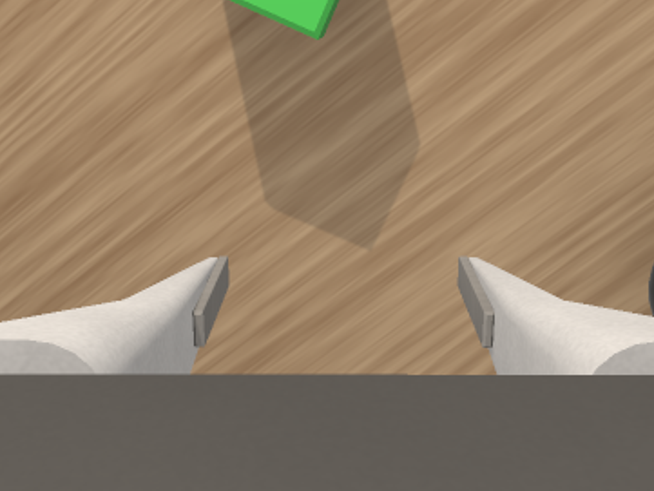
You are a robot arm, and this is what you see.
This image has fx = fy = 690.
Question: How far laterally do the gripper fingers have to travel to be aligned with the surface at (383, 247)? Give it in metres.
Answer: For the surface at (383, 247): 0.011 m right.

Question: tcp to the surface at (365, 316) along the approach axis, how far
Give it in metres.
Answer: About 0.042 m along the axis.

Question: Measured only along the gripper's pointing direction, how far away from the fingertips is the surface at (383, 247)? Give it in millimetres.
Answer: Around 42 mm to go.

